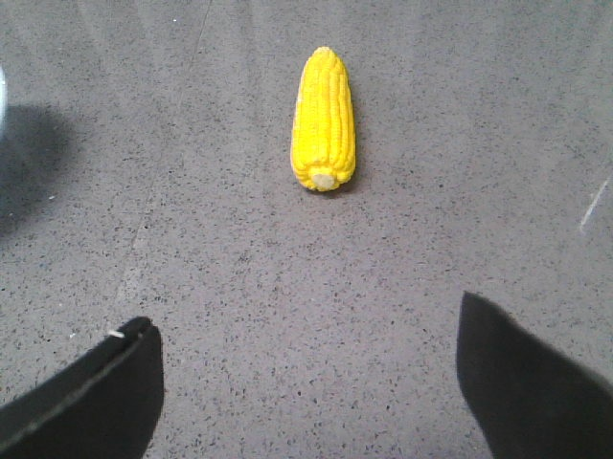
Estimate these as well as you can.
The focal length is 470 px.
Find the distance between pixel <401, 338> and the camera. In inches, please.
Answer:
The depth is 11.7 inches.
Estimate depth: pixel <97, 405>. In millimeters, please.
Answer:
Roughly 84 millimeters.
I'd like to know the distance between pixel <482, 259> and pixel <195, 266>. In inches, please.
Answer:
Estimated: 8.0 inches.
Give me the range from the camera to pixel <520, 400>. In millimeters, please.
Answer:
Approximately 88 millimeters.
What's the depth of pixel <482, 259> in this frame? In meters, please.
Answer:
0.333 meters, roughly.
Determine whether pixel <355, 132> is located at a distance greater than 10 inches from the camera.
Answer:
Yes.
